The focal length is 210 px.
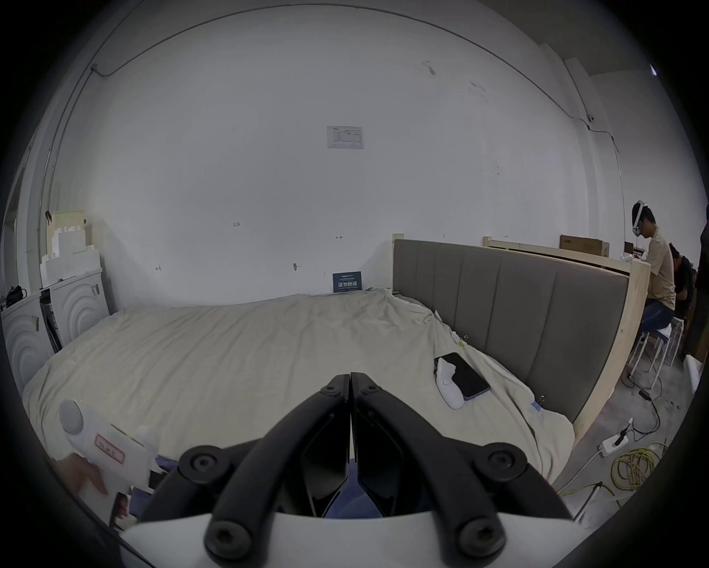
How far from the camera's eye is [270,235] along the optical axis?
112.7 cm

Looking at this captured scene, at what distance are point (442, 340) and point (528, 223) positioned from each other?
185.0 cm

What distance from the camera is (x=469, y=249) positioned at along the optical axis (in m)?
0.567

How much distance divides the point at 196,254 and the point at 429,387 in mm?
1366

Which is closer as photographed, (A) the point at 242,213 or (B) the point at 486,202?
(A) the point at 242,213

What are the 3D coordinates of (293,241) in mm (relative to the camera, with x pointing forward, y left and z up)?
(1163, 357, 249)

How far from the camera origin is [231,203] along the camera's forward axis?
1.033 metres

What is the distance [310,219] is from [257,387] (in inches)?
37.30

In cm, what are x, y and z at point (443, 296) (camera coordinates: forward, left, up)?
(70.0, -31.4, -4.1)

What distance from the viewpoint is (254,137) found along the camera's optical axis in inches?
37.91

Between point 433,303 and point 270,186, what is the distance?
1.053 m

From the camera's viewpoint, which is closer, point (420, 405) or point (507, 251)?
point (420, 405)

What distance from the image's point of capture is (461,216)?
53.20 inches

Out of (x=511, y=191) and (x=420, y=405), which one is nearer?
(x=420, y=405)

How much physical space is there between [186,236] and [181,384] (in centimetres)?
100.1

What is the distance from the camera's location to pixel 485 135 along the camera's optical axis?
1.234 metres

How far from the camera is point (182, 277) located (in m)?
1.048

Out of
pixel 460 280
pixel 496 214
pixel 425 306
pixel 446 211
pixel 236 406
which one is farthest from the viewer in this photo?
pixel 496 214

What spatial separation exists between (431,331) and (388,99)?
1.458m

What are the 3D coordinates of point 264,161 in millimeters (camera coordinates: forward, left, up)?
(1018, 526, 714)

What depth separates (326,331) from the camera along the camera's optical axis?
2.415 feet

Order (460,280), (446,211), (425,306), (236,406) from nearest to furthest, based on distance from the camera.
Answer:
(236,406)
(460,280)
(425,306)
(446,211)

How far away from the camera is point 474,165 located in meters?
1.280
